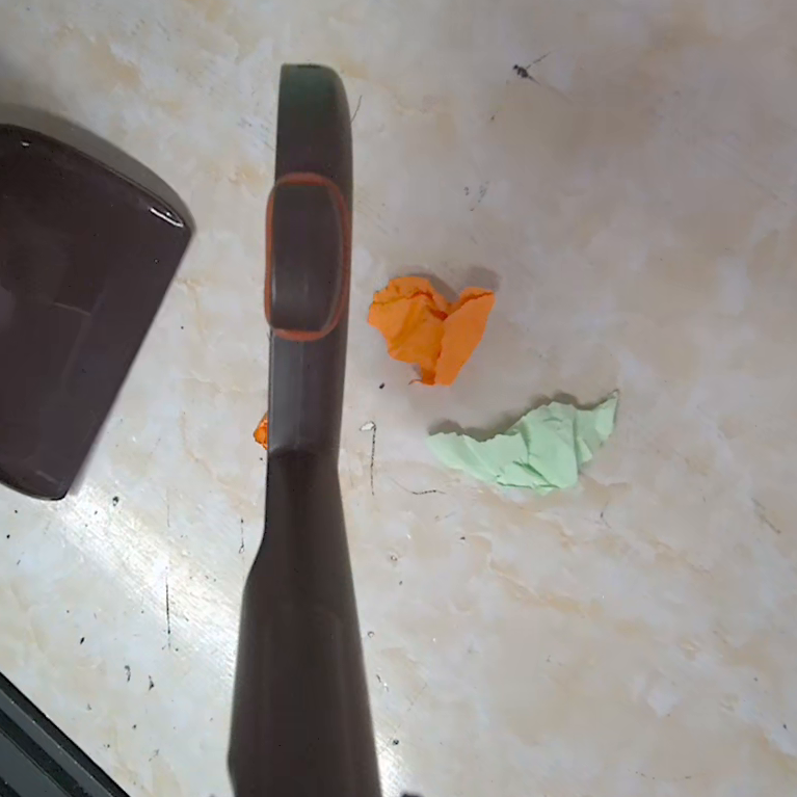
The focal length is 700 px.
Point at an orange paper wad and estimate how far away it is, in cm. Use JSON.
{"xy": [433, 331], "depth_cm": 34.0}
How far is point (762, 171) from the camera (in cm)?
32.7
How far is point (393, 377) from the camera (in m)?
0.36
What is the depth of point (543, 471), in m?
0.34
